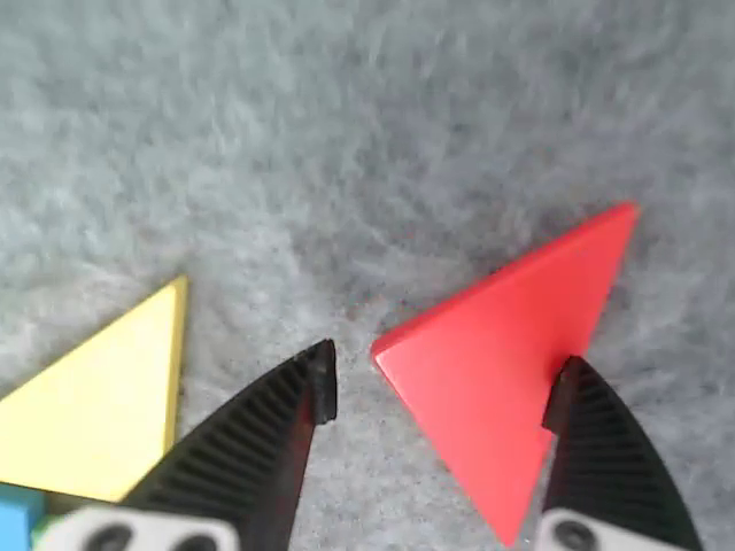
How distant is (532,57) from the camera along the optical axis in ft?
0.391

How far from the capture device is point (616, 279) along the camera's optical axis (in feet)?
0.429

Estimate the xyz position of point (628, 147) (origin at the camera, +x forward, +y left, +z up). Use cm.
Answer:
(12.2, -6.2, 2.9)

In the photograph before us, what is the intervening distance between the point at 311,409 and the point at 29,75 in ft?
0.356

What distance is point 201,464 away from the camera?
87mm

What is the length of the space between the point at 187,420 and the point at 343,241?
0.072m

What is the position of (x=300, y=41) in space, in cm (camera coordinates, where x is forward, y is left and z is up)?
(12.3, 1.4, 5.3)

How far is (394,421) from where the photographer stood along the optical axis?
150 millimetres

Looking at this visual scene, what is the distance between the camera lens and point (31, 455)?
0.152m

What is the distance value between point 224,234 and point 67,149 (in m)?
0.045

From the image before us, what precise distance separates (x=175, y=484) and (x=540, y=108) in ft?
0.354

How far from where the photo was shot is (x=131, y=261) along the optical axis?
0.142 m

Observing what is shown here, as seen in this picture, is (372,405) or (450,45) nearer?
(450,45)

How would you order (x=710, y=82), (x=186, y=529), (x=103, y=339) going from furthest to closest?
(x=103, y=339) → (x=710, y=82) → (x=186, y=529)

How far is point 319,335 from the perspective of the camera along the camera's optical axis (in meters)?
0.143

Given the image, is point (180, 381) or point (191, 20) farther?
point (180, 381)

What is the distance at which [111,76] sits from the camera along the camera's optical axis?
12.9 centimetres
